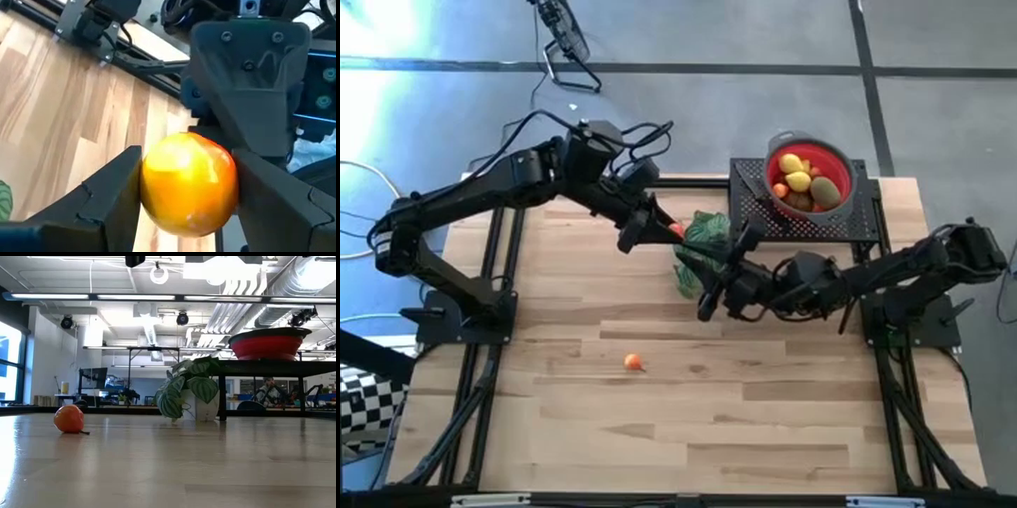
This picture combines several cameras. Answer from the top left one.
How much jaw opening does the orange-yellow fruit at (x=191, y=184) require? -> 1.2 inches
